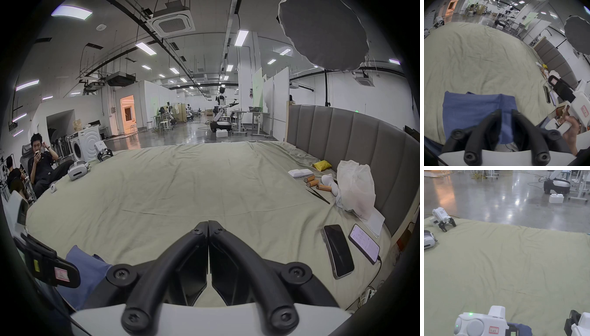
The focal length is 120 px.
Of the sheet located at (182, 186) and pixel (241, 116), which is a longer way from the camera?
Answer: pixel (241, 116)
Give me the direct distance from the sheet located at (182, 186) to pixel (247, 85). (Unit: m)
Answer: Somewhere around 6.00 meters.
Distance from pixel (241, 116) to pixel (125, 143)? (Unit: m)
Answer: I get 4.37 meters.
